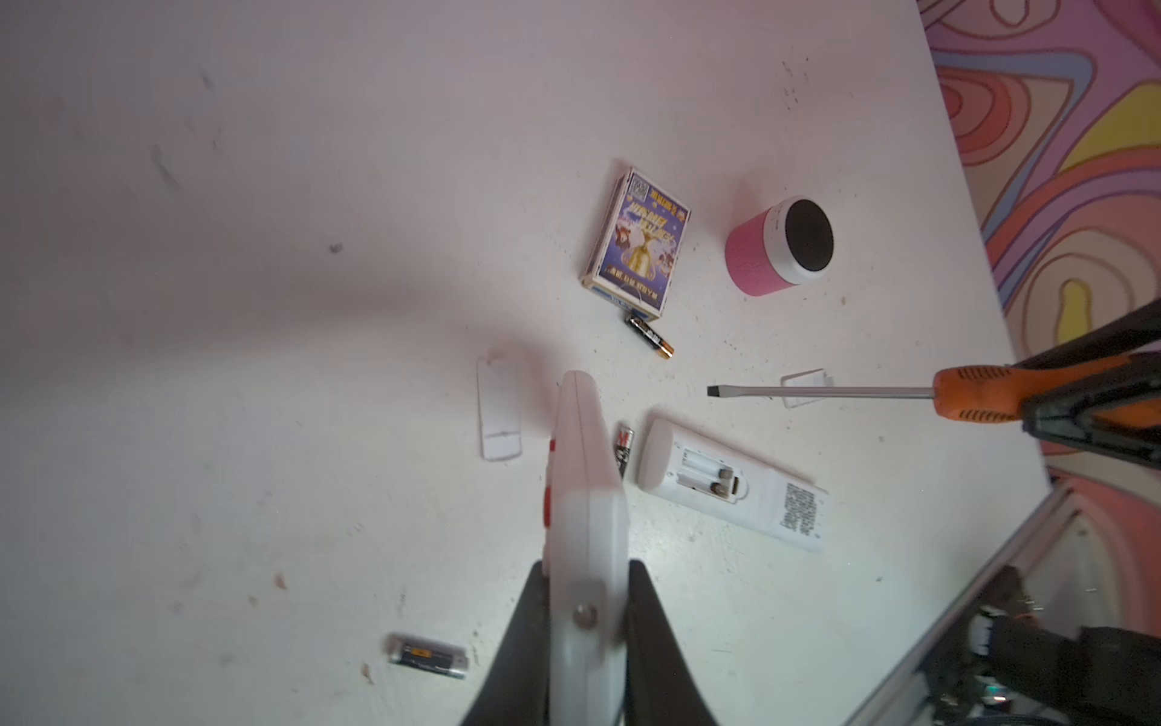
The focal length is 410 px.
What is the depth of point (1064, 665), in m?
0.347
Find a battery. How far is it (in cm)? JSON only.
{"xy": [433, 656], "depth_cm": 22.5}
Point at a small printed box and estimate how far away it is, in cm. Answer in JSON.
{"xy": [635, 255], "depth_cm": 28.8}
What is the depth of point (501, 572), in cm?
24.6
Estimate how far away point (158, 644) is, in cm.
18.3
